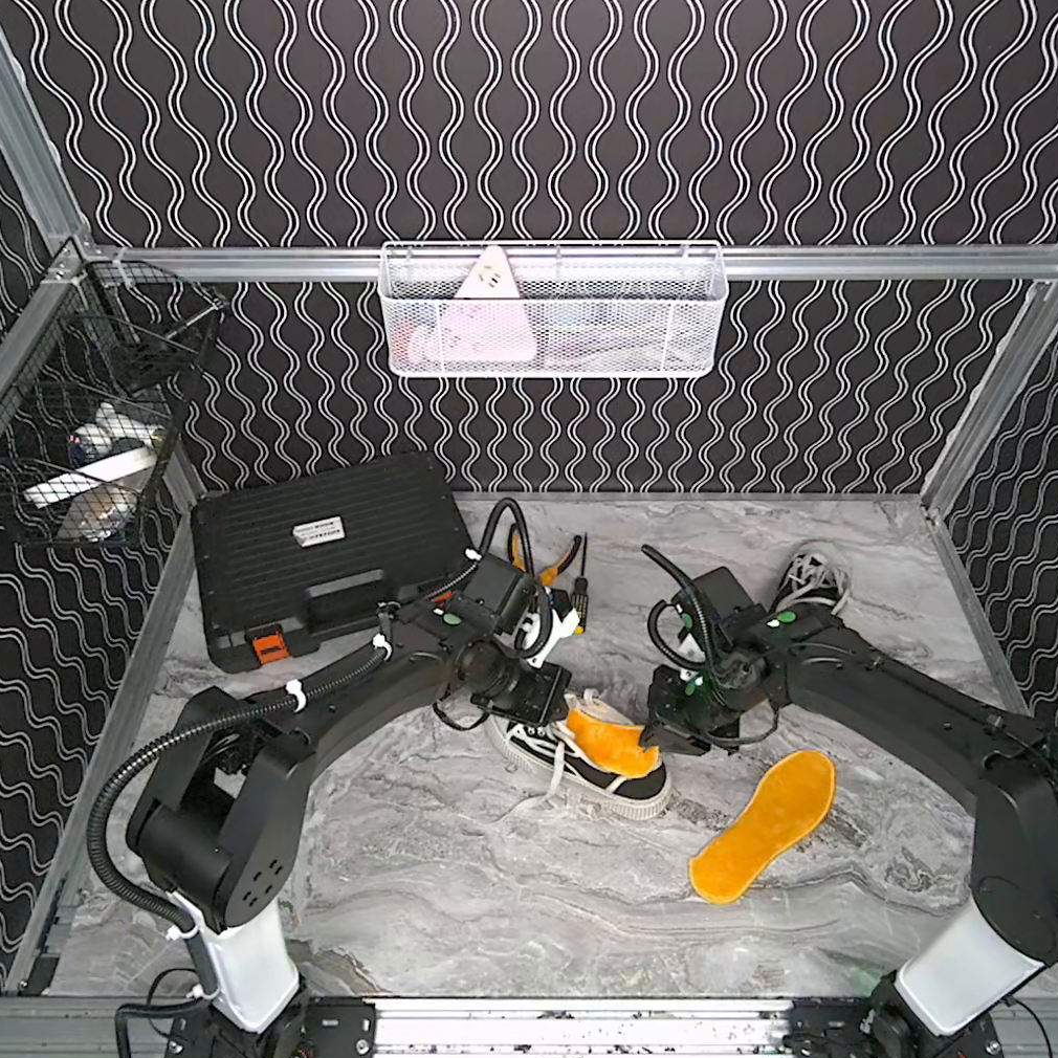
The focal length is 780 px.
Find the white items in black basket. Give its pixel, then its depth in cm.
(96, 501), 83.9 cm
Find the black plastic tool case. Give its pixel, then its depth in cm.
(280, 566), 105.7 cm
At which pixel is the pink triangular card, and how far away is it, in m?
(469, 333), 0.896 m
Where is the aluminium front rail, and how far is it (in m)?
(27, 1054), 0.762 m
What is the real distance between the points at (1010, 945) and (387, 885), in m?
0.597
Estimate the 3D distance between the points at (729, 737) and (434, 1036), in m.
0.418
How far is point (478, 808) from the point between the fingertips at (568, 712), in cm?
15.8
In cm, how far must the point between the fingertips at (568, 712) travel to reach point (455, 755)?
16.6
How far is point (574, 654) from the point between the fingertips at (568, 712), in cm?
16.9
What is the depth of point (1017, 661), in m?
1.076
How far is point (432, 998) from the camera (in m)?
0.790
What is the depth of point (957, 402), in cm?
113.1
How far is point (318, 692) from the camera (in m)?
0.544
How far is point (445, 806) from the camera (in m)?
0.920
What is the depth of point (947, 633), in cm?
107.3
